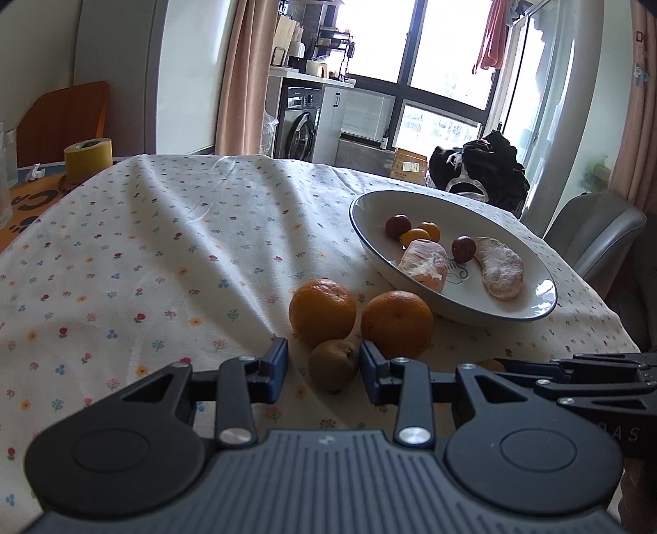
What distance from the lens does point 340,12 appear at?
2101 millimetres

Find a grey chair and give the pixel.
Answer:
[591, 238]

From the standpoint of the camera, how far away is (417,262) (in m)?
0.23

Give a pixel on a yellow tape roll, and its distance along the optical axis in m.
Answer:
(87, 158), 0.312 m

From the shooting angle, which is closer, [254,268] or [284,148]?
[254,268]

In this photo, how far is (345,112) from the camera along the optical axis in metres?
2.62

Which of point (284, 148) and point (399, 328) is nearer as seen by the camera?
point (399, 328)

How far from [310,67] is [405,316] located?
203.1 centimetres

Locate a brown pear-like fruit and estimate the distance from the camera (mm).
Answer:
[334, 364], 148 mm

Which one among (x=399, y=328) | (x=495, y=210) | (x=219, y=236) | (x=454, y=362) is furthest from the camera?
(x=495, y=210)

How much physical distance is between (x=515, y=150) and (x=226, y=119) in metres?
1.20

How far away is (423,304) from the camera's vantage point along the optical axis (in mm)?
168

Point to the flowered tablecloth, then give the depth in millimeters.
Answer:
(164, 247), 225 millimeters

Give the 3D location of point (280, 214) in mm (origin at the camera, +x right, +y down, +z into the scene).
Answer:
(-46, -62, 315)

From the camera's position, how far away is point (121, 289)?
180mm

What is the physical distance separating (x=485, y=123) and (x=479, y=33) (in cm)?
87.4

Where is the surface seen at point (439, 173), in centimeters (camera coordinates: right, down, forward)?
(47.9, -41.7, 115.9)

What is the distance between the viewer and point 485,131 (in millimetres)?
2237

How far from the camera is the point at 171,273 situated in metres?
0.20

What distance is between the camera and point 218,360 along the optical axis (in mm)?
155

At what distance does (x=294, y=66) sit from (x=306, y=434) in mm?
2184
